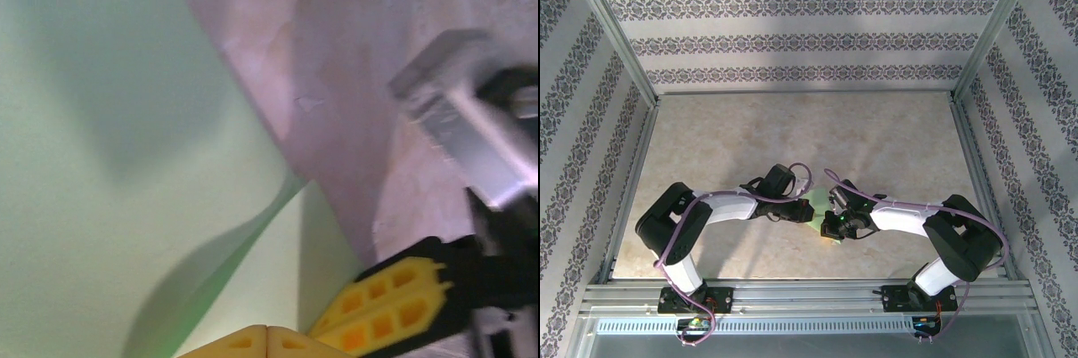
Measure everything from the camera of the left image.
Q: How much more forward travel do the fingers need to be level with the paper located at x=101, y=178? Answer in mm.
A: Approximately 18 mm
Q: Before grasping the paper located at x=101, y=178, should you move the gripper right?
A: No
